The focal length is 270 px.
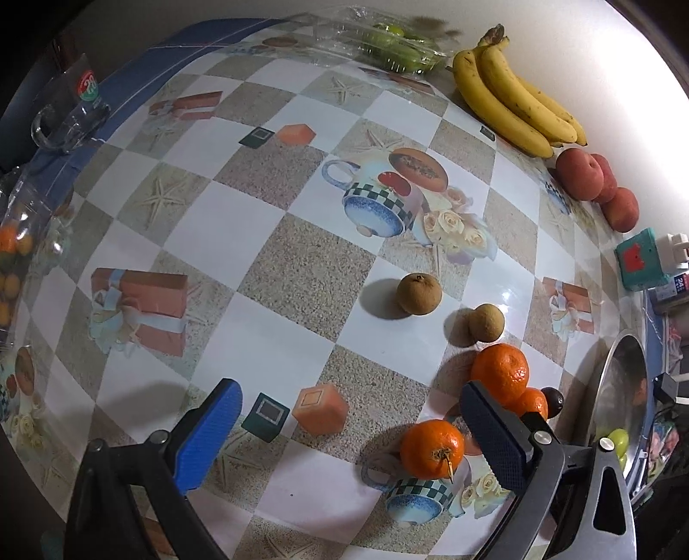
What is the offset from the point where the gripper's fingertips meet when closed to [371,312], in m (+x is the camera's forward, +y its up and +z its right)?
(0.029, 0.030, 0.014)

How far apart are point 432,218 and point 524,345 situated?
0.12 m

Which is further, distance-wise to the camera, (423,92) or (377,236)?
(423,92)

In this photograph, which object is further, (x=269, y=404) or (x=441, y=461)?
(x=269, y=404)

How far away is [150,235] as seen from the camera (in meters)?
0.14

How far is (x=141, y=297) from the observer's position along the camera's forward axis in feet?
0.44

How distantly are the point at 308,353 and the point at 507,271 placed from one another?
0.17 meters

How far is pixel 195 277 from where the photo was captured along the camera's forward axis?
0.14 m

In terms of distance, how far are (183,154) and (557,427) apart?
40.4 cm

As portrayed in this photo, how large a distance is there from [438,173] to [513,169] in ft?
0.36

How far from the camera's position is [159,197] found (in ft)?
0.49

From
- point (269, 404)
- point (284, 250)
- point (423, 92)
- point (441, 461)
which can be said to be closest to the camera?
point (441, 461)

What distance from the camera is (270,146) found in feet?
0.57

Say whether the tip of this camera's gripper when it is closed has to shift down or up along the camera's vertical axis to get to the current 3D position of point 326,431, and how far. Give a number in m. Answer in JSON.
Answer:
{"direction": "down", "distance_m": 0.039}

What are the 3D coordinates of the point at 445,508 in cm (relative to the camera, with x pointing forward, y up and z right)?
(13.7, -14.5, 6.9)

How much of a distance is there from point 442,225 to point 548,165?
0.824 ft

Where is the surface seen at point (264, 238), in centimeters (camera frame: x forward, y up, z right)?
(15.8, 4.1, -5.3)

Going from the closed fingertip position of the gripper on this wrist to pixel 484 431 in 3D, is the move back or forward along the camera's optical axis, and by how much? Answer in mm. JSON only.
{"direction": "back", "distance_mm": 47}

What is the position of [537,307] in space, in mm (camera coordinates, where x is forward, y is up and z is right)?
(185, -4, 161)

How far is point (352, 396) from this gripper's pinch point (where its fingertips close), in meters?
0.03

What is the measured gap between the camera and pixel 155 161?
155 mm

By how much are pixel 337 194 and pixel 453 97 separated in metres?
0.23

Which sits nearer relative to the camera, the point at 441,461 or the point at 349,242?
the point at 441,461

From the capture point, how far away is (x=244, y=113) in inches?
6.98

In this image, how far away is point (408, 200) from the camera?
0.595 feet

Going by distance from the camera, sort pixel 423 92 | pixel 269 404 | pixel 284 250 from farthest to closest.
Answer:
pixel 423 92, pixel 284 250, pixel 269 404

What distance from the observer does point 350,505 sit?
0.13 metres
